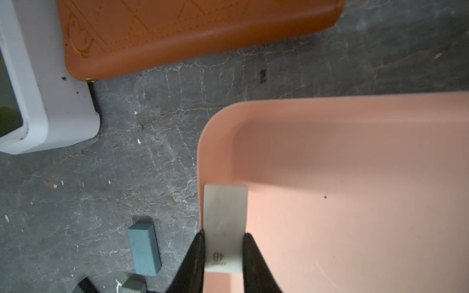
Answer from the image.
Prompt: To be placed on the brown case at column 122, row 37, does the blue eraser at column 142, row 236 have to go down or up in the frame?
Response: up

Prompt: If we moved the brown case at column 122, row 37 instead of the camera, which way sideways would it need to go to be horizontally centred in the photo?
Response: right

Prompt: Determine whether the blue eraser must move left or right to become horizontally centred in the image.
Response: right

